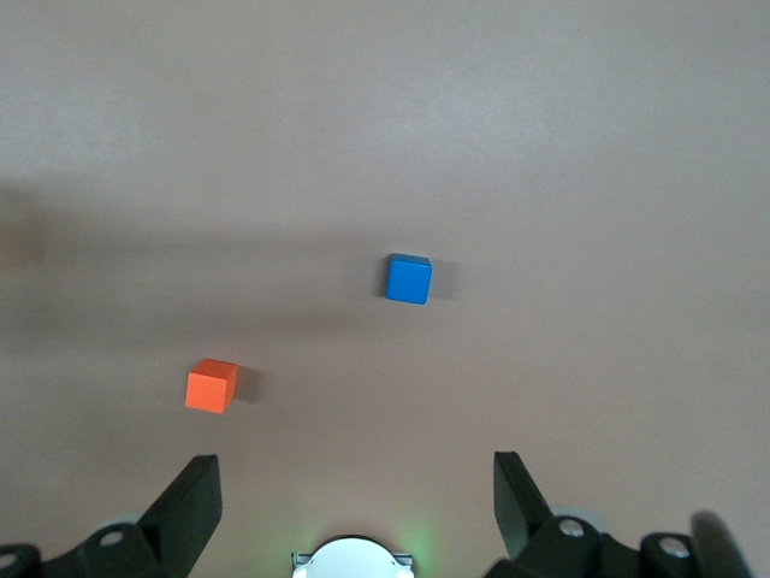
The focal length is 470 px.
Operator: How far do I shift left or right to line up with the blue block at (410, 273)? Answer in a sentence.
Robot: For the fingers to line up with the blue block at (410, 273), the hand should shift 0.042 metres right.
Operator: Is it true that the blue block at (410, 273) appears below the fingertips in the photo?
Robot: No.
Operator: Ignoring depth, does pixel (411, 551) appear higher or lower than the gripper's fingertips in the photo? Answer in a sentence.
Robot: In the photo, pixel (411, 551) appears lower than the gripper's fingertips.
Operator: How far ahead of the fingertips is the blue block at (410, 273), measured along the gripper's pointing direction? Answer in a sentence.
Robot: Counting only the direction the gripper points, the blue block at (410, 273) is ahead of the jaw tips by 0.403 metres.
